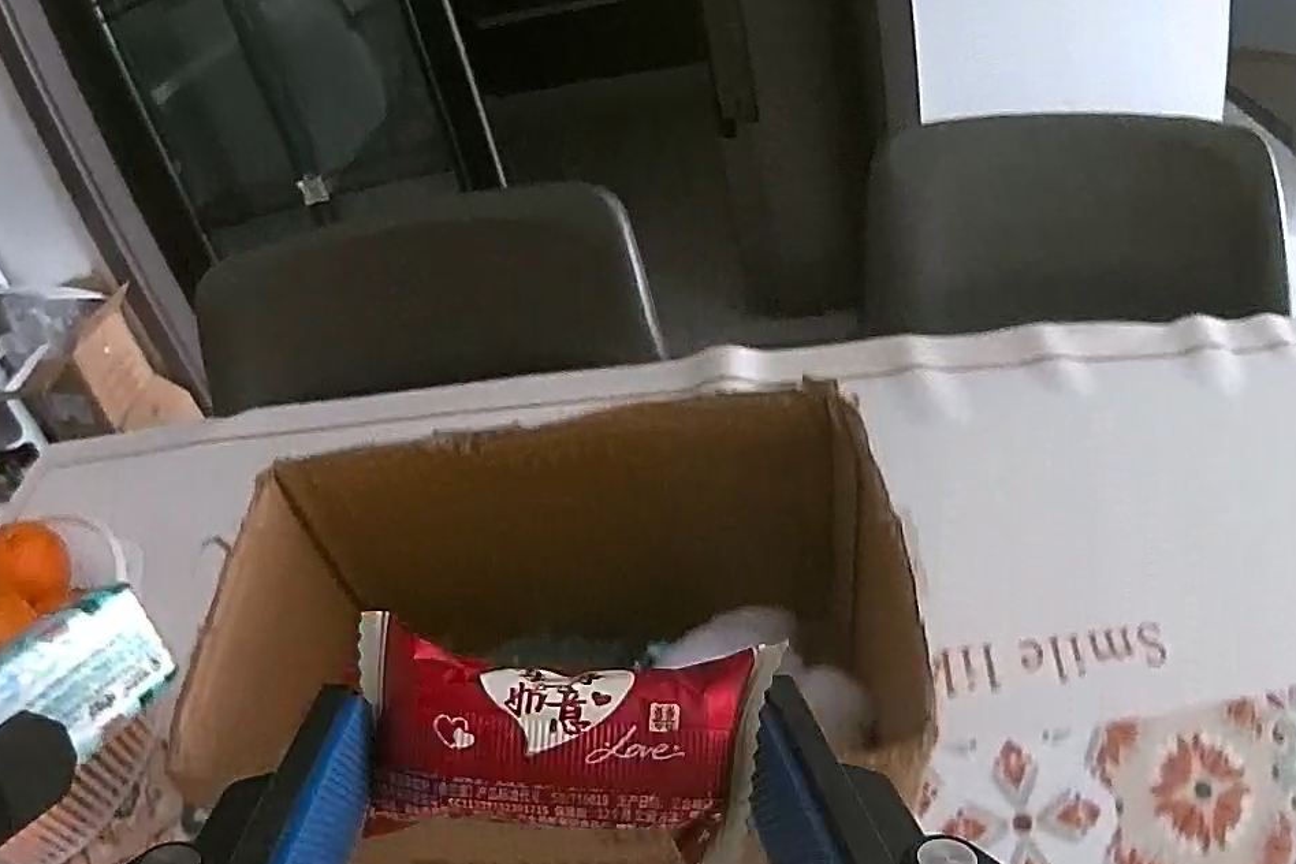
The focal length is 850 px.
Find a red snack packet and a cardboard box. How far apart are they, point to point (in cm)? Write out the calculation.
Red snack packet: pixel (468, 738), depth ≈ 11.1 cm
Cardboard box: pixel (103, 387), depth ≈ 158.8 cm
Offset across the image ≈ 96.1 cm
Depth offset = 158.8 − 11.1 = 147.7 cm
Total distance = √(offset across the image² + depth offset²) = √(96.1² + 147.7²) = 176.2 cm
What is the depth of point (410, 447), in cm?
32.5
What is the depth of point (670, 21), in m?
2.732
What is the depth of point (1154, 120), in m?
0.477
